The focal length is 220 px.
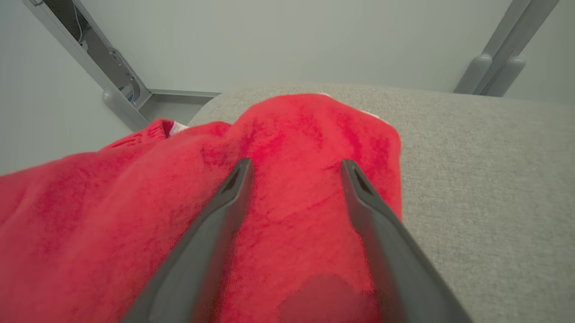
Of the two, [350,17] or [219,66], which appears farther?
[219,66]

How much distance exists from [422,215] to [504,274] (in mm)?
54

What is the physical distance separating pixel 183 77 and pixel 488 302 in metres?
0.759

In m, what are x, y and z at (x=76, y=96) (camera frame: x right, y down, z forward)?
(-0.420, -0.116, 0.415)

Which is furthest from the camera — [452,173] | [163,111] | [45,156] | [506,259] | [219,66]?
[163,111]

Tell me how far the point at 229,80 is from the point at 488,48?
598 mm

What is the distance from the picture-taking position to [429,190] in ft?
0.530

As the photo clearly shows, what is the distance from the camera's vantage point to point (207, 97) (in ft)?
2.287

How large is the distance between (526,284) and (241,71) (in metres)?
0.625

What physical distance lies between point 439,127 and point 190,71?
0.645m

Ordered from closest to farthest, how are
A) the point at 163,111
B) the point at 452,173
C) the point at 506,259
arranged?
the point at 506,259 → the point at 452,173 → the point at 163,111

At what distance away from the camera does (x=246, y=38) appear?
51.5 centimetres

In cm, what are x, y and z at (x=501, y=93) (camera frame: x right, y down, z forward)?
(47.1, -13.7, 46.5)

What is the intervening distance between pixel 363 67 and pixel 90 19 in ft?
2.377

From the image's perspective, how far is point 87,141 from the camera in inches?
17.69

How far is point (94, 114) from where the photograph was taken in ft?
1.495

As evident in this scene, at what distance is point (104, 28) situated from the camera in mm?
573

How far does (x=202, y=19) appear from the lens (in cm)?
49.9

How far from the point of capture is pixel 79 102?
424 mm

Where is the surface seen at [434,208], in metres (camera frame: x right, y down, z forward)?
(0.103, 0.038, 0.153)

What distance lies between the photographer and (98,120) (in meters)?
0.466

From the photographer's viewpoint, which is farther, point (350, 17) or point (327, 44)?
point (327, 44)
